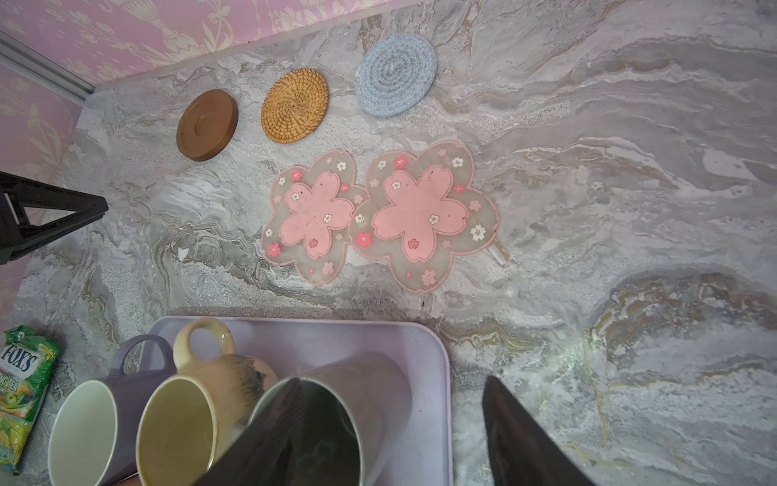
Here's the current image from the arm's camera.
Operator: Estimate the pink-flower coaster located at <425, 218>'s real width, not how big it looks in the image. Give it in cm.
Robot: About 14.4 centimetres.
Operator: Which sits further from the lens, the grey mug located at <98, 417> or the wooden coaster located at <209, 120>?
Robot: It would be the wooden coaster.
